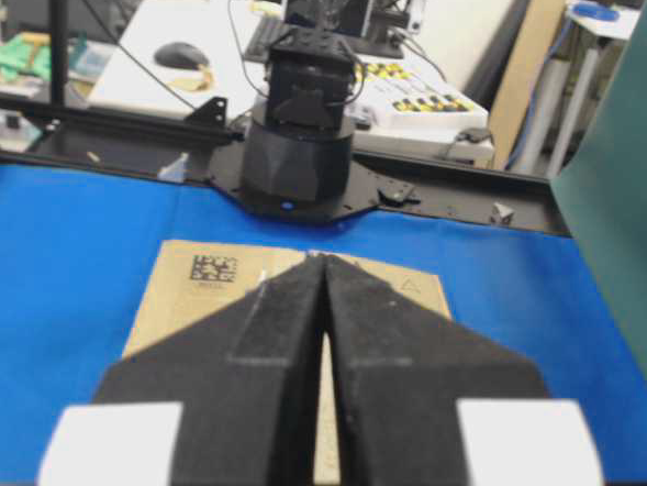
Would you say the green screen at (x=629, y=252) is behind the box at (x=179, y=295), depth-wise, from the camera's view?
Yes
Would you say the surface at (x=265, y=236) is behind the surface at (x=22, y=20), depth-wise, from the camera's view?
No
Would you say the surface at (x=92, y=69) is behind the surface at (x=355, y=218), depth-wise, from the camera's view?
Yes
Would you say the surface at (x=300, y=114) is behind the surface at (x=501, y=26), depth-wise, from the camera's view?
No
Need depth of the surface at (x=628, y=140) from the camera.
Approximately 0.804 m
Estimate the real-world distance between the green screen at (x=629, y=252) and the box at (x=179, y=295).
Approximately 0.500 m
Calculate the distance from the surface at (x=501, y=26) to the surface at (x=355, y=218).
Approximately 2.421 m
